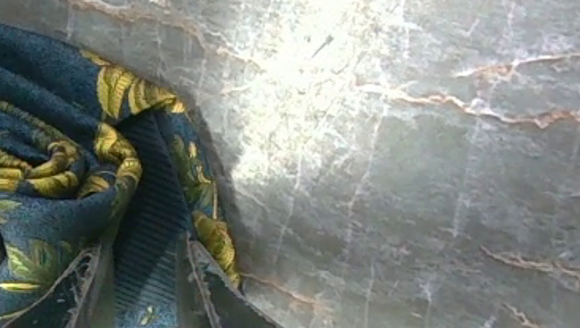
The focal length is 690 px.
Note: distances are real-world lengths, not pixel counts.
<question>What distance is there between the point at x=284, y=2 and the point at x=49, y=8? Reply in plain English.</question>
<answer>The straight-line distance between the point at x=284, y=2 and the point at x=49, y=8 is 6.2 cm.</answer>
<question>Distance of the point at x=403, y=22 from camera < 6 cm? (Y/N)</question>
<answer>N</answer>
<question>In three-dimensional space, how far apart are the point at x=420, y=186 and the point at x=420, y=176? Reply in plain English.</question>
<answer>Measured in 3D, the distance from the point at x=420, y=186 to the point at x=420, y=176 is 0.2 cm.</answer>
